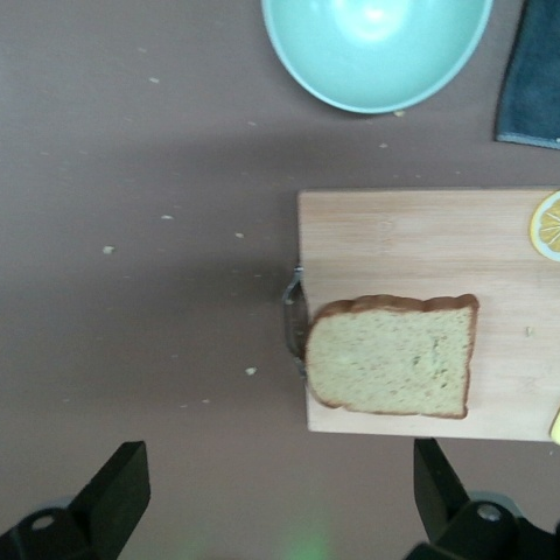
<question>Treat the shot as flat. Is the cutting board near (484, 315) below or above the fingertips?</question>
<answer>Above.</answer>
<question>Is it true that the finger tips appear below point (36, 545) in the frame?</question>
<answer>No.</answer>
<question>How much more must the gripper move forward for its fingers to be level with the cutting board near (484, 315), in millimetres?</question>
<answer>214 mm.</answer>
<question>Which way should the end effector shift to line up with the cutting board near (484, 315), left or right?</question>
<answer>Right.</answer>
